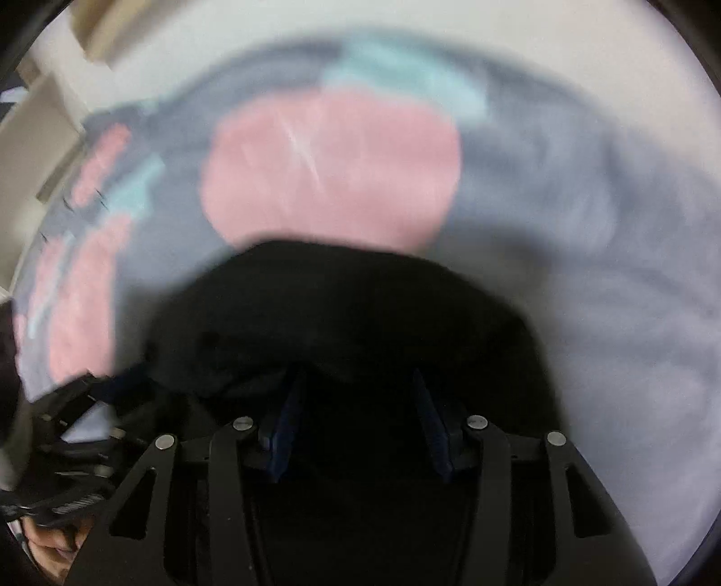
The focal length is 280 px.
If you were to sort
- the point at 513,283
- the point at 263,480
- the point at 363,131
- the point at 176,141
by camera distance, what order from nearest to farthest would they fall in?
1. the point at 263,480
2. the point at 513,283
3. the point at 363,131
4. the point at 176,141

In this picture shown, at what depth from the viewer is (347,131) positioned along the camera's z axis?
18.9cm

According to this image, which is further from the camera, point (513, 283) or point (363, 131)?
point (363, 131)

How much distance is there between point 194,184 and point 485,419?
0.286 m

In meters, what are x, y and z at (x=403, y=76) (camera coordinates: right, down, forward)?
(0.042, -0.215, 0.197)

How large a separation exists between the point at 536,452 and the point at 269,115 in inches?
12.55

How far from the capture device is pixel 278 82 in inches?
9.51

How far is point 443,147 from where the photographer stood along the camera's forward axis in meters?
0.165

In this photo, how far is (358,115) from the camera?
0.631ft

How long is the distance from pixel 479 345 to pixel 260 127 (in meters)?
0.265

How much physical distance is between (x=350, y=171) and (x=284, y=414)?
0.510 feet

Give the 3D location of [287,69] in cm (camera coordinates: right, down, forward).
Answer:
(-8.9, -29.0, 24.6)

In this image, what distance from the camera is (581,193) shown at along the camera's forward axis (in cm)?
13.2

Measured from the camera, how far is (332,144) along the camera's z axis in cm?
18.8

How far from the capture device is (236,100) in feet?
0.834

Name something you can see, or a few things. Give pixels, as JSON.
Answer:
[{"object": "blanket", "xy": [608, 293]}, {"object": "black garment", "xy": [342, 310]}]

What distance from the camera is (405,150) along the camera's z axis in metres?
0.170

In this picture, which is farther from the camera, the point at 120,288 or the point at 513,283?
the point at 120,288
